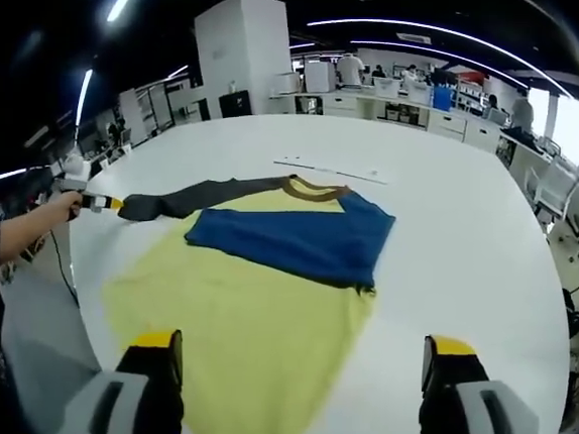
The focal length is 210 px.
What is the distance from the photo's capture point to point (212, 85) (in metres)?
2.625

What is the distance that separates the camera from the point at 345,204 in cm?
35.1

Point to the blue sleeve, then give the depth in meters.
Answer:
(287, 236), 0.300 meters

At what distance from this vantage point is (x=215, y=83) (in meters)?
2.584

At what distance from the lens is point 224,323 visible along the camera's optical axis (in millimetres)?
208

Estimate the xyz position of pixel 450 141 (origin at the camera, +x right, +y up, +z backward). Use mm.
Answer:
(653, 332, -656)

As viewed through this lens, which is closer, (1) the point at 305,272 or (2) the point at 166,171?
(1) the point at 305,272

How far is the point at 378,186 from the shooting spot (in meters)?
0.401

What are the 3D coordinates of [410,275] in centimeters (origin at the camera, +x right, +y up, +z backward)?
(15.1, -7.0, -22.9)

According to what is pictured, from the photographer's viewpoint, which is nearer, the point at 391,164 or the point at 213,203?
the point at 213,203

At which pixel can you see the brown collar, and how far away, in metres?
(313, 189), 0.404 metres

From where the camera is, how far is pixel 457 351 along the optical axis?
0.196 feet

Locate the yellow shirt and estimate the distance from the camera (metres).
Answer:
(237,322), 0.208 metres

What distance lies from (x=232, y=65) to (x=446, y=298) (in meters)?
3.197

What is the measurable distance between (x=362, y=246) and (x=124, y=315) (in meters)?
0.355

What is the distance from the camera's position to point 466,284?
19.7 centimetres

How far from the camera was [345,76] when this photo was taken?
11.287 feet

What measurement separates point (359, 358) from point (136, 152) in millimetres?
1631

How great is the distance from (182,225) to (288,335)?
0.279 m

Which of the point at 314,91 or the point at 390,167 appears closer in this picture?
the point at 390,167
